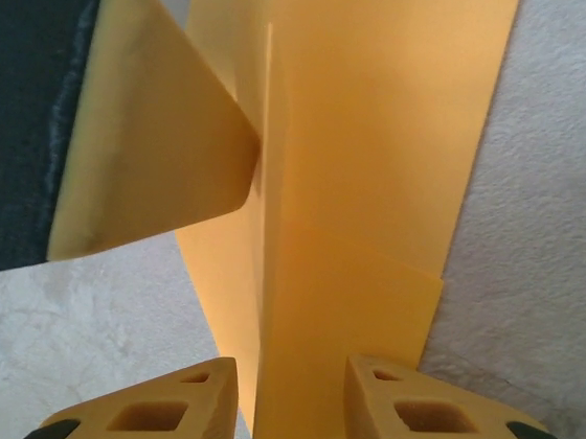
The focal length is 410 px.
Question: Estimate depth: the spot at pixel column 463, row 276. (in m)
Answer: Around 0.082 metres

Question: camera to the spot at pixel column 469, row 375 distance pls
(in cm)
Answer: Around 8.1 centimetres

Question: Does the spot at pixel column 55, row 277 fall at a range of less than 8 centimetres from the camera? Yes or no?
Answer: No

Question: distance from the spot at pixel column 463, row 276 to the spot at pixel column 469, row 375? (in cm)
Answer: Around 2.0 centimetres

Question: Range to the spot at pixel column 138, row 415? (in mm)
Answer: Around 71 millimetres

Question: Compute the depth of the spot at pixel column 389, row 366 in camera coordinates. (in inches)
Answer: Around 3.3 inches

